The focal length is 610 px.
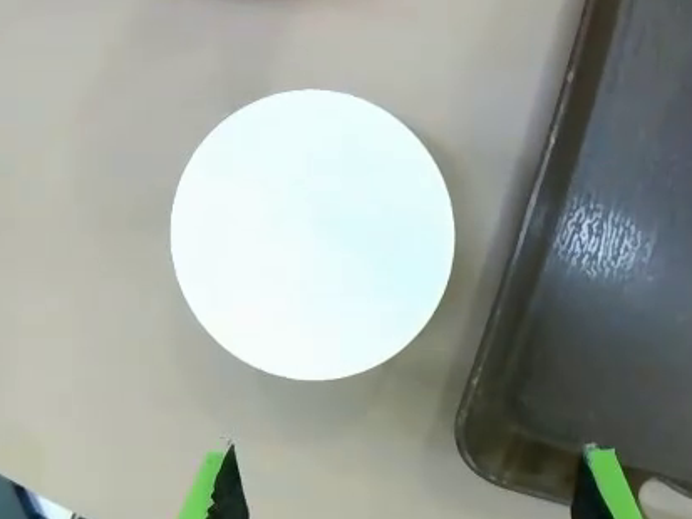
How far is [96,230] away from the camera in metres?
0.302

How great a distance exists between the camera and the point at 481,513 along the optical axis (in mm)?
285

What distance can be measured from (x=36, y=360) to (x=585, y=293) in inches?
11.75

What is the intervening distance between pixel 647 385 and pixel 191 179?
0.737 ft

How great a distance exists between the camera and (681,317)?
0.252 m

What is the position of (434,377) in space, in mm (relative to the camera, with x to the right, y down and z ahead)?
(41, 55, 280)

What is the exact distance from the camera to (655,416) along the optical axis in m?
0.260

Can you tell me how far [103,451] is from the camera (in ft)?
1.047

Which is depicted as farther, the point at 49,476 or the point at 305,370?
the point at 49,476

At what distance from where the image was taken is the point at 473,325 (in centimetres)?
27.4

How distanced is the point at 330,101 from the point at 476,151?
3.03 inches

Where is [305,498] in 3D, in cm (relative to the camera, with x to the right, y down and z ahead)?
(-2.3, 12.4, 30.0)

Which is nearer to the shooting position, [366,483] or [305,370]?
[305,370]

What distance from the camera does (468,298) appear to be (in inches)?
10.74

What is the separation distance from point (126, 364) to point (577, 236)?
0.236 metres

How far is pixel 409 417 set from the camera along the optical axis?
28.5cm
